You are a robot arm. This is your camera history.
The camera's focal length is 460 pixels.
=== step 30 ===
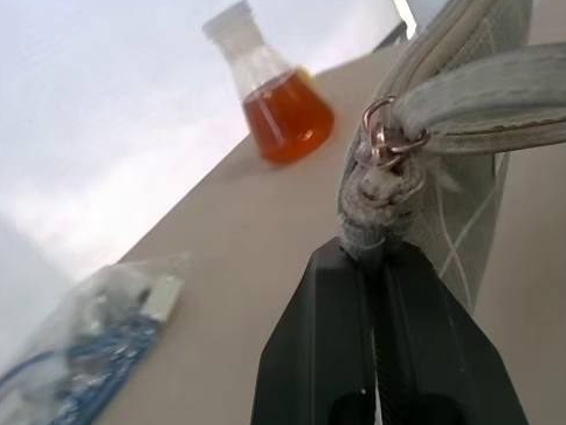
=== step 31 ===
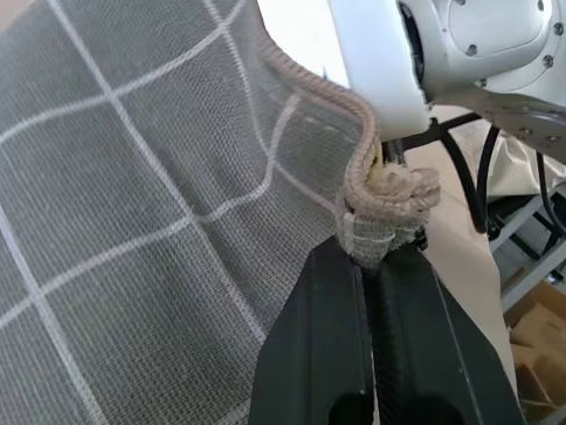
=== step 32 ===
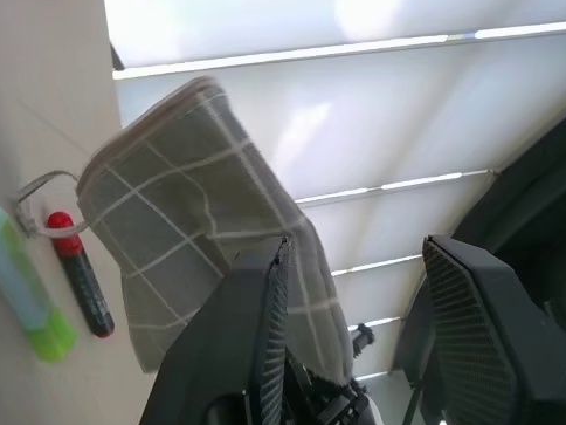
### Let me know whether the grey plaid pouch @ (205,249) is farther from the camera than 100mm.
yes

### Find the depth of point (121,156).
The camera is 201mm from point (121,156).

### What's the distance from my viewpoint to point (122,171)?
Roughly 205mm from the viewpoint.

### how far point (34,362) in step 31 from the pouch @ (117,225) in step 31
~35mm

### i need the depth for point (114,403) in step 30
Looks like 334mm.

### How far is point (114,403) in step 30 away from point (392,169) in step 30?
327mm or so.

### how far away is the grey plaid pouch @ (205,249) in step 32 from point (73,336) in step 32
172mm or so.

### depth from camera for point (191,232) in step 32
About 212mm.

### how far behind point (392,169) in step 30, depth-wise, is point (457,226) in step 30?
36mm farther.

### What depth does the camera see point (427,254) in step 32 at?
101mm.

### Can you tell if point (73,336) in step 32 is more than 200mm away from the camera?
yes

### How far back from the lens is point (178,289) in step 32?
The depth is 226mm.

